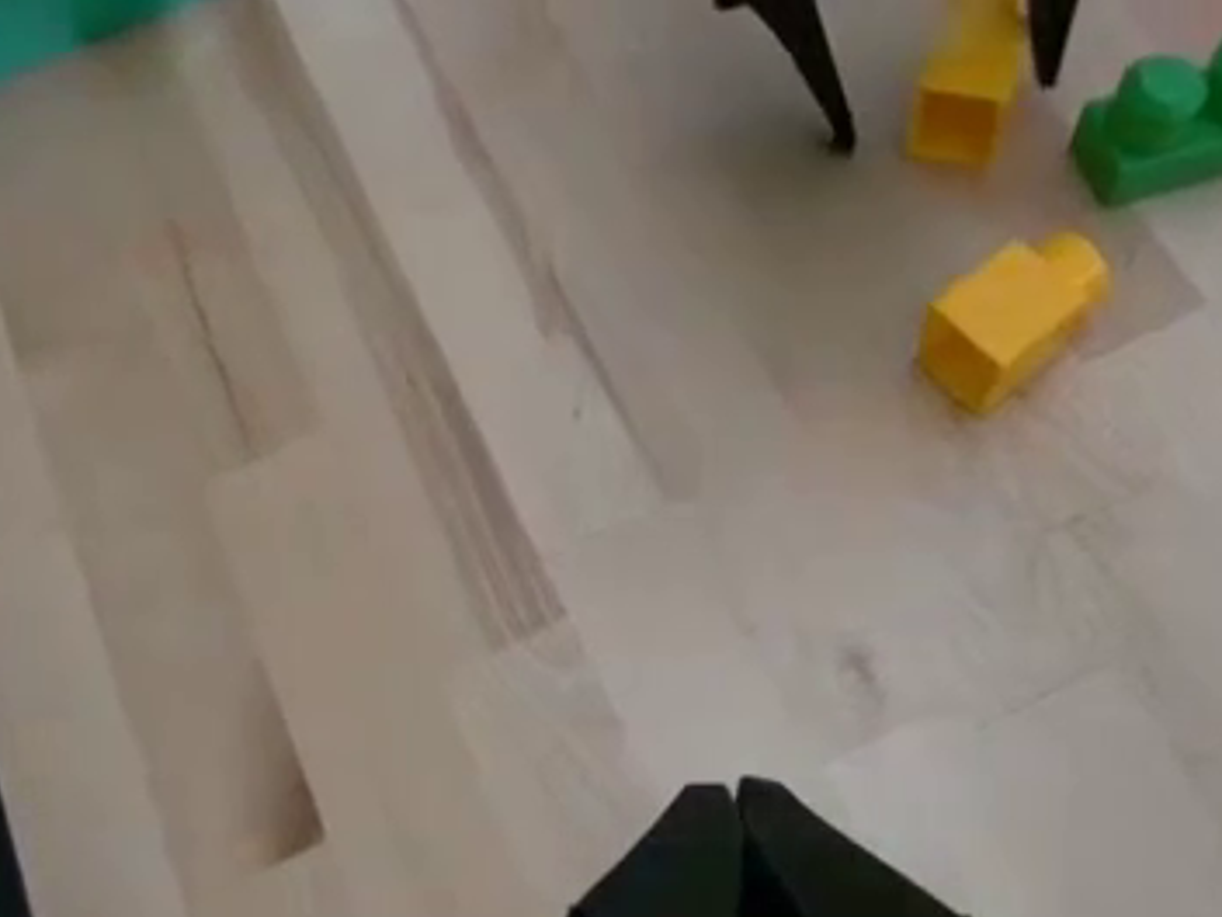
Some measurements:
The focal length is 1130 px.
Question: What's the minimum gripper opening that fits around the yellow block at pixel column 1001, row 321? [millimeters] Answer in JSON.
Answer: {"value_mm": 34}

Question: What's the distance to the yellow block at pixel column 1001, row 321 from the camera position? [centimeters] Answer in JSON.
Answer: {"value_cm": 34}

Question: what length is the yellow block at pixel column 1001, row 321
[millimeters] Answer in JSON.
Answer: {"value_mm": 63}

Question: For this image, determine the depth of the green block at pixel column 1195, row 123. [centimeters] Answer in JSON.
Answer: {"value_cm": 37}

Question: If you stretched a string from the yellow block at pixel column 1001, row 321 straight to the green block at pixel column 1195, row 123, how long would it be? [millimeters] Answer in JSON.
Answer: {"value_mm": 108}

